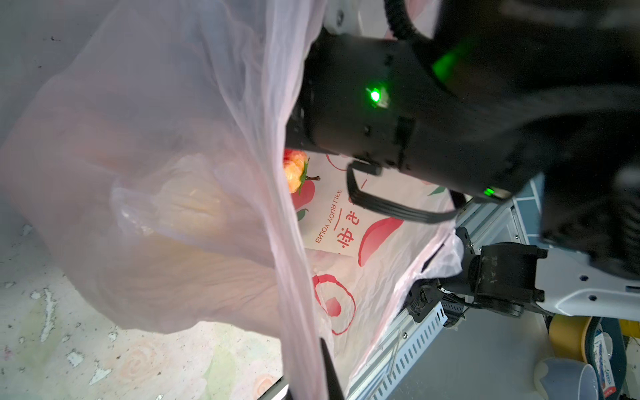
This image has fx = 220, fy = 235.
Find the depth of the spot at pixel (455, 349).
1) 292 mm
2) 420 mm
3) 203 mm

2

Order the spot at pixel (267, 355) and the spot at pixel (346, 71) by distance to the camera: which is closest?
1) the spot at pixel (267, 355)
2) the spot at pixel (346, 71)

2

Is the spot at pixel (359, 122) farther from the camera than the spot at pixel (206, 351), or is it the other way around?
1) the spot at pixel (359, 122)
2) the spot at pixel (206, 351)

2

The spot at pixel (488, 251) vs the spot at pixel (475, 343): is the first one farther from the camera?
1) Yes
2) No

2

